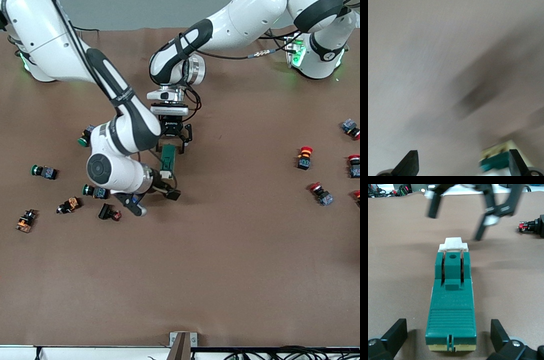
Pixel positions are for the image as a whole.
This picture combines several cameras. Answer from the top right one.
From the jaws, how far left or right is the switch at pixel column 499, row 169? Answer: 4.0 centimetres to the right or so.
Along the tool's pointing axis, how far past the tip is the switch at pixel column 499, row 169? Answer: 1.1 centimetres more.
